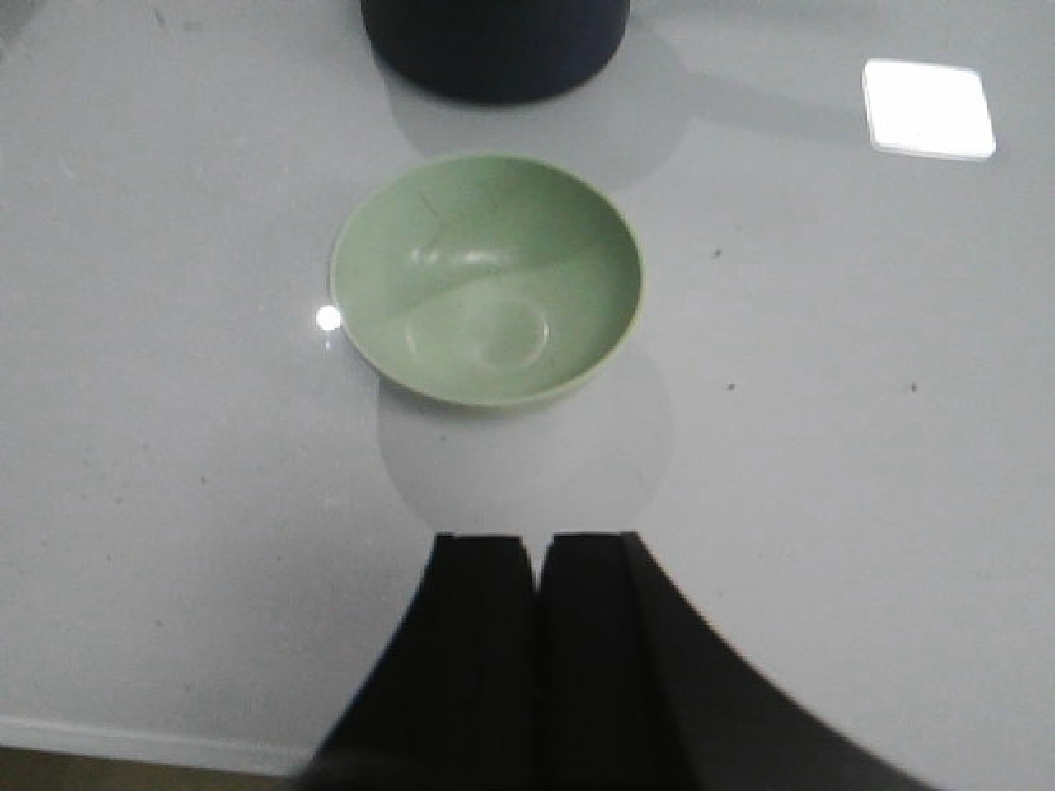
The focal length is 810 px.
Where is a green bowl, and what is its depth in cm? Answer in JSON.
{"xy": [485, 276], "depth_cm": 42.0}
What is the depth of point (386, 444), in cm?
37.1
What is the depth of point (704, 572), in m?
0.348
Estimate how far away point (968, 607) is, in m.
0.345
